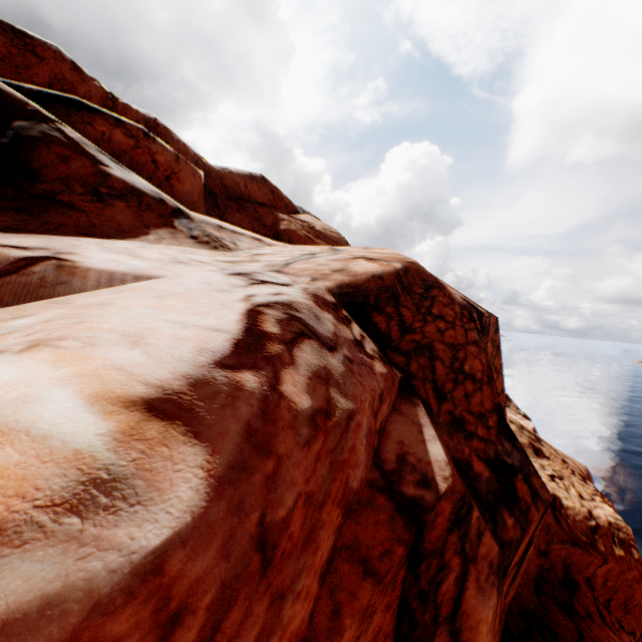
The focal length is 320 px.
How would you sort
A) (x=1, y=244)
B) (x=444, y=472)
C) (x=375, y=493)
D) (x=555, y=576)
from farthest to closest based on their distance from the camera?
(x=555, y=576), (x=1, y=244), (x=444, y=472), (x=375, y=493)

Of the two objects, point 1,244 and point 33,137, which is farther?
point 33,137

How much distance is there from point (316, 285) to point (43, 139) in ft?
24.7

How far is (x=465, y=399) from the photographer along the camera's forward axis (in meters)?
5.80

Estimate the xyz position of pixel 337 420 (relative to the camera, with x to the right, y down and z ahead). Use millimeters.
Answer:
(146, 881, 2834)

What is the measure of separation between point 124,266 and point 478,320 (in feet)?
24.7

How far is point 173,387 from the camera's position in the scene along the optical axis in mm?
2148

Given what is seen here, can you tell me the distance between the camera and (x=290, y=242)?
18.9 m

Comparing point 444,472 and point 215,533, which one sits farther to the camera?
point 444,472

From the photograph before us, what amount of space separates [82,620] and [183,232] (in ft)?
27.7

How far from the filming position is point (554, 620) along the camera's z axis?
27.1ft

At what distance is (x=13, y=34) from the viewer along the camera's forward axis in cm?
1212

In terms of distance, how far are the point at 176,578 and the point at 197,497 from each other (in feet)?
0.99

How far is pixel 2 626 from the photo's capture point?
3.34ft

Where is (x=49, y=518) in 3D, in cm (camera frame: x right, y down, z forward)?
(-105, 76, 124)

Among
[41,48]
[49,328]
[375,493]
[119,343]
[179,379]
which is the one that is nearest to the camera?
[179,379]

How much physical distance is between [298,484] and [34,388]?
172 cm

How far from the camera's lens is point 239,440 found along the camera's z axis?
6.24ft

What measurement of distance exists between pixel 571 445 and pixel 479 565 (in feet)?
236

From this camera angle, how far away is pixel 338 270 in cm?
672

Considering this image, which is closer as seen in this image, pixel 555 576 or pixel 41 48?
pixel 555 576

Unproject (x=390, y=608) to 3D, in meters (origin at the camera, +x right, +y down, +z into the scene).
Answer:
(0.68, 2.78, 3.11)

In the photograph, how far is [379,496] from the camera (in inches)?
139
